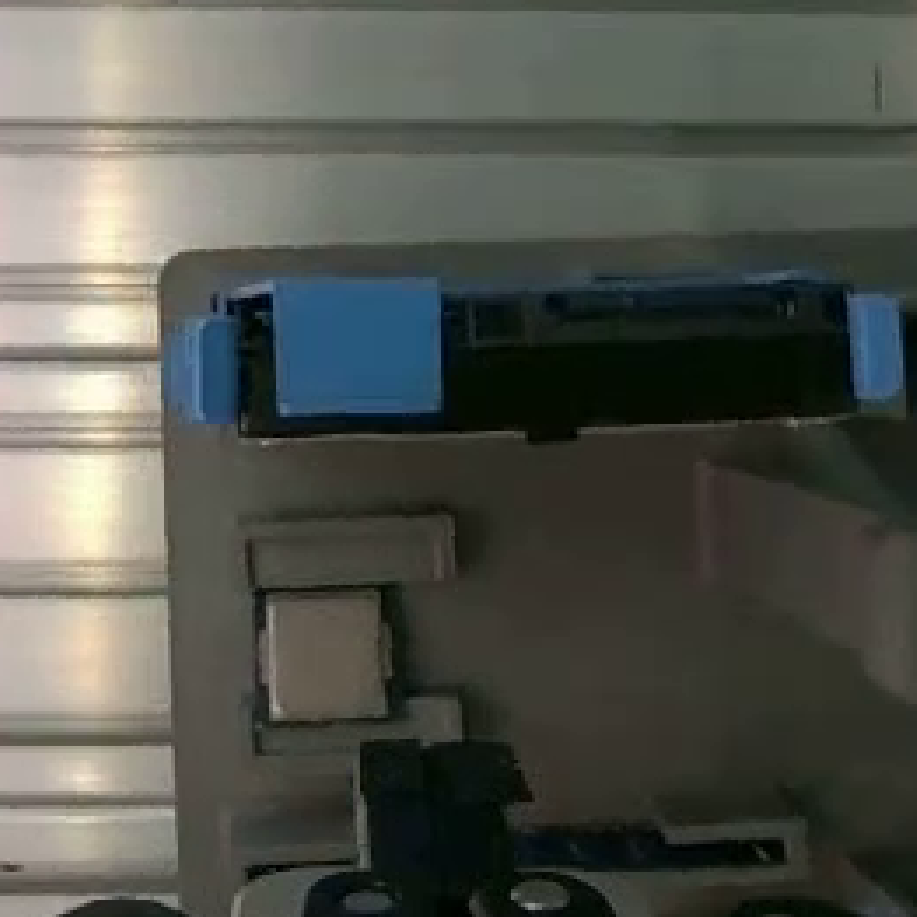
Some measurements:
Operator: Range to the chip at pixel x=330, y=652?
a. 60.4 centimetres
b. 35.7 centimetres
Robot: b
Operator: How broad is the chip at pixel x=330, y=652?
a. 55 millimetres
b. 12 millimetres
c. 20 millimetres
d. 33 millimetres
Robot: d
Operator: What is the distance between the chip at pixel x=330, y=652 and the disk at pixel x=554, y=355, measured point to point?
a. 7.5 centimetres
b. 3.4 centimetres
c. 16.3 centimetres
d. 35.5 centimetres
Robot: c
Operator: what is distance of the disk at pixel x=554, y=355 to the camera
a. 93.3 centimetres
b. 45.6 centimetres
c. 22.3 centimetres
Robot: c
